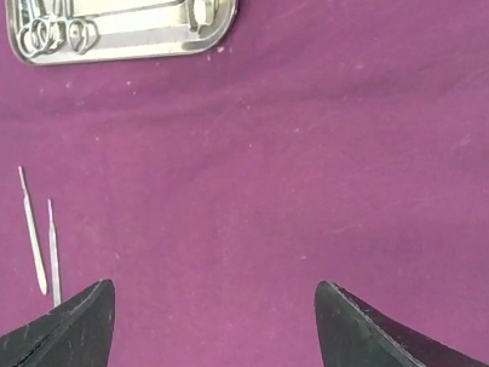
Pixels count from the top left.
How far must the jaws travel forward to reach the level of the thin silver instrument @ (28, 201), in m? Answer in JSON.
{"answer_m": 0.256}
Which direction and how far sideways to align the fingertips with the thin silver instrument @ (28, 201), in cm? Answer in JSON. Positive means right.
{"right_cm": -19.6}
